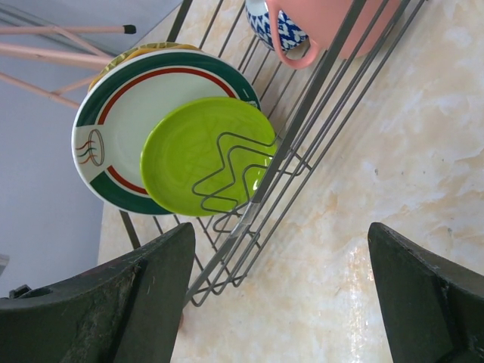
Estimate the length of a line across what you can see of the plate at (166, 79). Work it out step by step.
Real size ≈ 18.4 cm
Edges: (95, 194), (210, 56)
Apparent size = √((210 − 95)² + (194 − 56)²) = 180 px
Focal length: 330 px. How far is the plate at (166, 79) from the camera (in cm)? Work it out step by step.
Distance from the camera = focal length × real size ÷ apparent size = 330 × 18.4 ÷ 180 = 33.7 cm
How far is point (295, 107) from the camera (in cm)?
39.6
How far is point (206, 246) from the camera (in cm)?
48.2
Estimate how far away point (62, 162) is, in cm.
78.2
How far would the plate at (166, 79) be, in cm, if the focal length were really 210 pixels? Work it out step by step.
Distance from the camera = focal length × real size ÷ apparent size = 210 × 18.4 ÷ 180 = 21.5 cm
